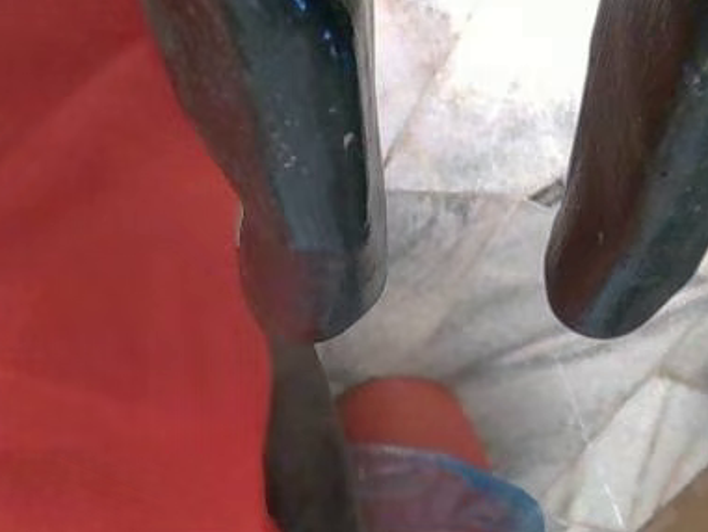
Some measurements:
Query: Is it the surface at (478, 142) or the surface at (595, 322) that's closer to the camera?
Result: The surface at (595, 322).
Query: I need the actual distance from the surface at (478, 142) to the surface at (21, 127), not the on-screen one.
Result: Approx. 44.3 centimetres.
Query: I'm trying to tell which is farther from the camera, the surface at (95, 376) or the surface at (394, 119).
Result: The surface at (394, 119).
